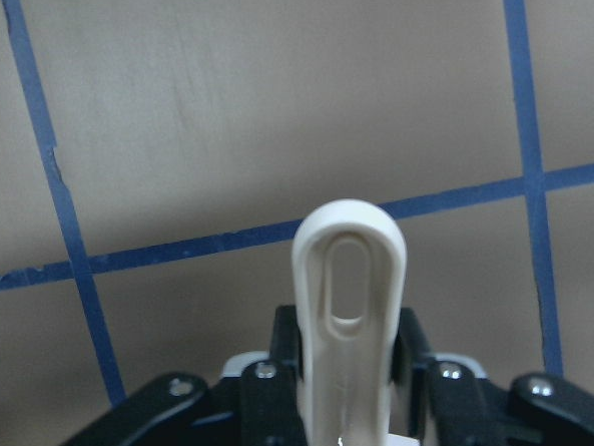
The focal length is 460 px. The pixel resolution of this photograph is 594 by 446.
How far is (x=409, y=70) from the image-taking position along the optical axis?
22.3 cm

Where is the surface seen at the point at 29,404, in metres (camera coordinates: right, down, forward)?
(-0.147, 0.099, 0.256)

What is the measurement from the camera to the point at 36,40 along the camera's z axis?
0.23 m

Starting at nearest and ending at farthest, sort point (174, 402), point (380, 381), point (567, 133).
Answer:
point (174, 402) → point (380, 381) → point (567, 133)

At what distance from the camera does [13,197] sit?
0.24 meters

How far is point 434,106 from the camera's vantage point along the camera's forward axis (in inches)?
8.82

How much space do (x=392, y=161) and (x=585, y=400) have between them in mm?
149

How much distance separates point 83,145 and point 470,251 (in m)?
0.20

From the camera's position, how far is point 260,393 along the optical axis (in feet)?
0.32

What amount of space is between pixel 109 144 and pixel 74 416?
5.87 inches

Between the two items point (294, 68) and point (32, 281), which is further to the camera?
point (32, 281)

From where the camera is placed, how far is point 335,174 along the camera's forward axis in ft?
0.76

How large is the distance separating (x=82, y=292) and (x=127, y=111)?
0.10m

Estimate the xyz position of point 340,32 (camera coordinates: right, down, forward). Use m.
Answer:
(0.021, -0.092, 0.223)

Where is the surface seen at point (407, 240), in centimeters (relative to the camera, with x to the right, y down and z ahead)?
(5.6, 0.9, 23.3)

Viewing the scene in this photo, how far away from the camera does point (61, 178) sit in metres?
0.24

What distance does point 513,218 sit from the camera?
22.8cm

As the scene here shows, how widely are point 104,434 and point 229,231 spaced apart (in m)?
0.15

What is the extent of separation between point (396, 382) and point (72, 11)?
226 millimetres

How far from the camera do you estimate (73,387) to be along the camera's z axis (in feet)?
0.83

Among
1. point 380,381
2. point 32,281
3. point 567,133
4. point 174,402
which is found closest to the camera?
point 174,402

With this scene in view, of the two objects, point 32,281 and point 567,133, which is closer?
point 567,133
